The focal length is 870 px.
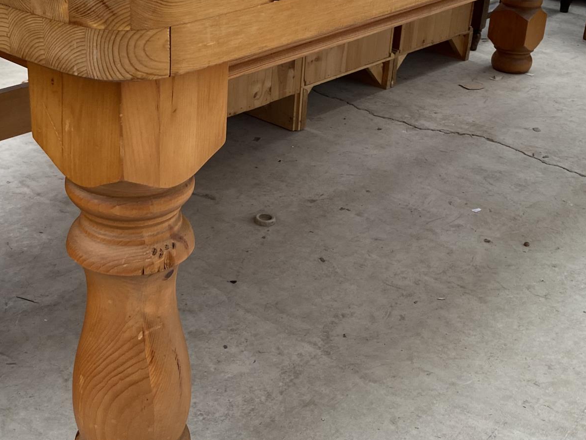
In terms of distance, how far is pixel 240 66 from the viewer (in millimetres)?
847

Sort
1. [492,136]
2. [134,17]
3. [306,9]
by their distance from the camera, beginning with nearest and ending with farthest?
[134,17]
[306,9]
[492,136]

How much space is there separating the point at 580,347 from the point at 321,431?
0.52 metres

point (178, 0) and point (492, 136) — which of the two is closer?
point (178, 0)

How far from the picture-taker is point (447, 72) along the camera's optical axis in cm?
280

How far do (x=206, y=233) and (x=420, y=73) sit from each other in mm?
1265

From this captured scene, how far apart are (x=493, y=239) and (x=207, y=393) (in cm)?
77

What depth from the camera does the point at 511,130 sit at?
7.83 ft

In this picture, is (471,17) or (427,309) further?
(471,17)

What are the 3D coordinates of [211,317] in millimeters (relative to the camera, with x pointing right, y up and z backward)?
(-143, -170, -1527)

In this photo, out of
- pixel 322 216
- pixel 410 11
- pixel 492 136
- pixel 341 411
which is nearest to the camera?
pixel 410 11

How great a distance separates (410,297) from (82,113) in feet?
3.36

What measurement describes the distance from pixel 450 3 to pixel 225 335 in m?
0.71

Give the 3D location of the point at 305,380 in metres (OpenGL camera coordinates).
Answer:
(0.02, -0.25, -1.39)

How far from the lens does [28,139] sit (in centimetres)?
223

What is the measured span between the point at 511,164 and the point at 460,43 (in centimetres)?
79

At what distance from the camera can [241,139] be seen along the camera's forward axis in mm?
2257

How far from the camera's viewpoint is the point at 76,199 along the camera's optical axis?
0.78 meters

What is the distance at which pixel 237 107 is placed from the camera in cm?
206

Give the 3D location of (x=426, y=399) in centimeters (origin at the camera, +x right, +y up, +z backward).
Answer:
(21, -28, -137)

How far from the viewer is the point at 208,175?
2.05m

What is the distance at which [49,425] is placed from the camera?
1.26 meters

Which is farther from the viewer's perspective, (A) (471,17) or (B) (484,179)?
(A) (471,17)
